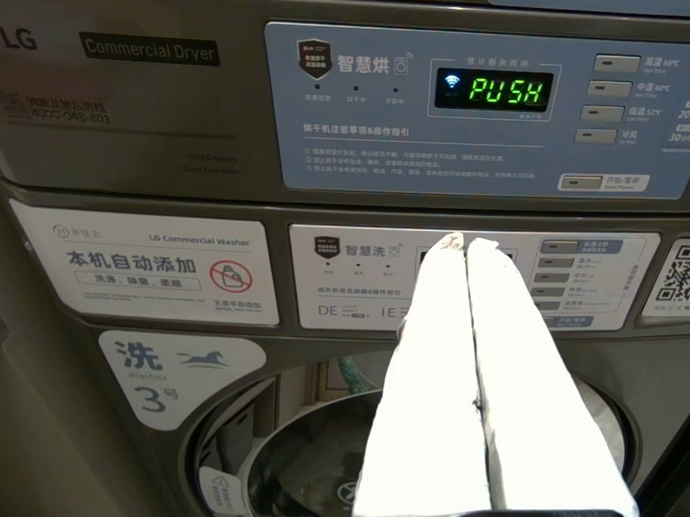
Along whichever side is longest, how long is the matt white label at pixel (149, 266) in cm? Roughly is fine.

around 19 centimeters

